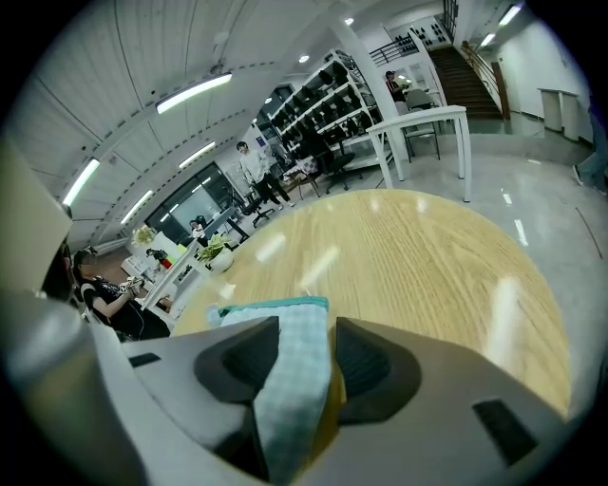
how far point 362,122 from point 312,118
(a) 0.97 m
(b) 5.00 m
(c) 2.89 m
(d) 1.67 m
a
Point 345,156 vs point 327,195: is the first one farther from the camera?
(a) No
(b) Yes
a
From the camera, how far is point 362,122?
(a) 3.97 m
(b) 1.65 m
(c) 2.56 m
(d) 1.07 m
b
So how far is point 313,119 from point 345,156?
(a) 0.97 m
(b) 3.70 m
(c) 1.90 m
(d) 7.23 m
a
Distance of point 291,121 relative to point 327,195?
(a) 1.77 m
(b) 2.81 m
a
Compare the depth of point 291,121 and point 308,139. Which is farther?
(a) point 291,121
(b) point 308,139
a
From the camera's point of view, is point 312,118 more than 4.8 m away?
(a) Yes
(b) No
b
